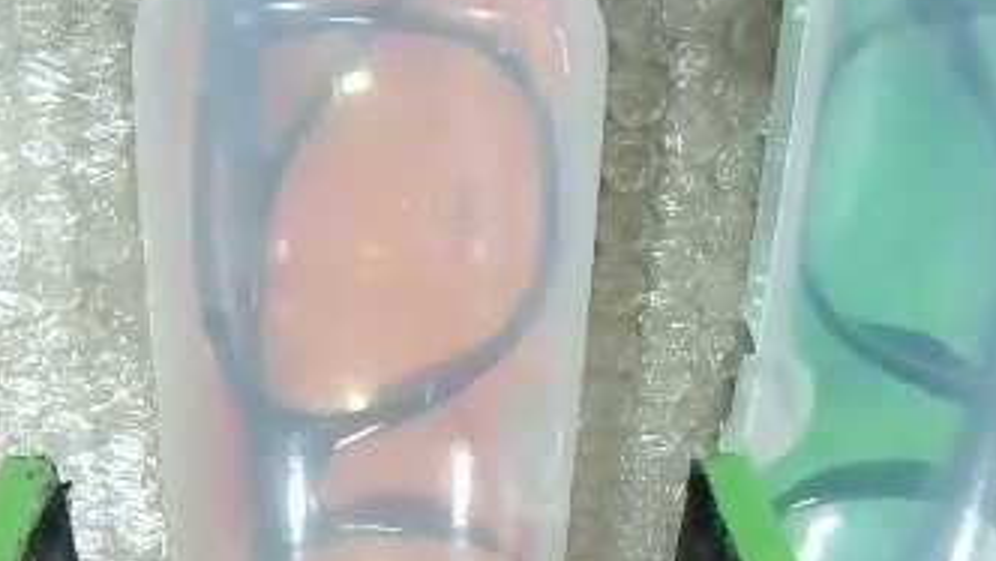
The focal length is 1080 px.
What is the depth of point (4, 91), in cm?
15.3
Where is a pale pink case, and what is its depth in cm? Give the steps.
Pixel: (364, 373)
Edges: (157, 388), (580, 388)
Size in the image = 580 - 157 = 423 px
True size ≈ 6.6 cm
Distance = focal length × true size / size in the image = 1080 × 6.6 / 423 = 16.9 cm
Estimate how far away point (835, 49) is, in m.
0.135
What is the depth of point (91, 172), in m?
0.157
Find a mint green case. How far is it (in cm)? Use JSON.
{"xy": [979, 220], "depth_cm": 13.7}
